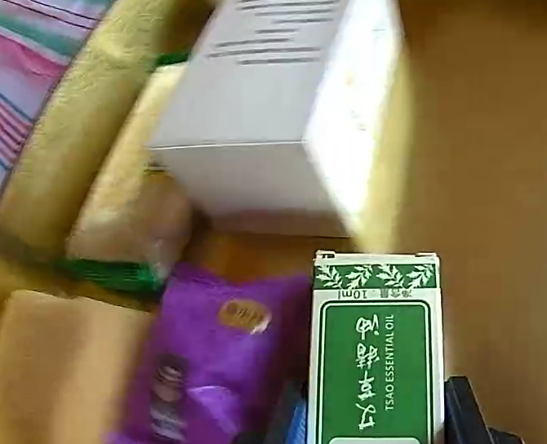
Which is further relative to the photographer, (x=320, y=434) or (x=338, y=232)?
(x=338, y=232)

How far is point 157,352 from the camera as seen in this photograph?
0.440 ft

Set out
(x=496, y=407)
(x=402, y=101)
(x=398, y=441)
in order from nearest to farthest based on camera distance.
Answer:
1. (x=398, y=441)
2. (x=496, y=407)
3. (x=402, y=101)

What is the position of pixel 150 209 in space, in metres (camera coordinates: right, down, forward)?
(-0.043, -0.005, 0.171)

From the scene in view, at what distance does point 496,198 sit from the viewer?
5.85 inches

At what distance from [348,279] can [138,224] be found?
0.281 ft

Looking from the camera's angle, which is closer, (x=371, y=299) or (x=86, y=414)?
(x=371, y=299)

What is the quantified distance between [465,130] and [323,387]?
0.105 metres

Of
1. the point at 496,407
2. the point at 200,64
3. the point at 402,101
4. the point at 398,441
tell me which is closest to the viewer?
the point at 398,441

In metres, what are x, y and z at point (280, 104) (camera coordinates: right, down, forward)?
(0.001, -0.030, 0.125)

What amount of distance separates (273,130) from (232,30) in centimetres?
4.7

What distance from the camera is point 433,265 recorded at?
109mm

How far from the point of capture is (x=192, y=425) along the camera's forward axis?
0.405 feet

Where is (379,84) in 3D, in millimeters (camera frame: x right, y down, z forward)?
(34, -46, 159)

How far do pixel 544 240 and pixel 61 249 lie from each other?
0.178m

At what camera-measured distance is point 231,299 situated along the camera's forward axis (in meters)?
0.134

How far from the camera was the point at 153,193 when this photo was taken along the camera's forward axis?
6.83 inches

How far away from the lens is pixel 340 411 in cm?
10.2

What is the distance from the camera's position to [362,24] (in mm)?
140

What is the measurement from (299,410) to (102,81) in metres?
0.160

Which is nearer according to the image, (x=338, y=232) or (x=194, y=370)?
(x=194, y=370)

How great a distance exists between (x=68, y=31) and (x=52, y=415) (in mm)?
266

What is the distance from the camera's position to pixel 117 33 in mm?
201
